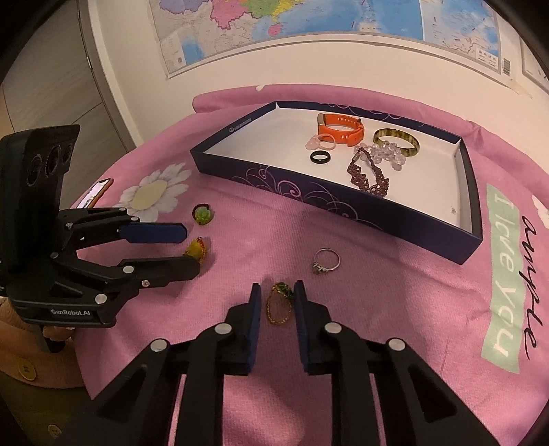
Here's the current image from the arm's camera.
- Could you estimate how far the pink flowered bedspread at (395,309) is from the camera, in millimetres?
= 107
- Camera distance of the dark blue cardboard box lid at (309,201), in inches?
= 6.7
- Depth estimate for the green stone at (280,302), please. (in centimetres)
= 12.6
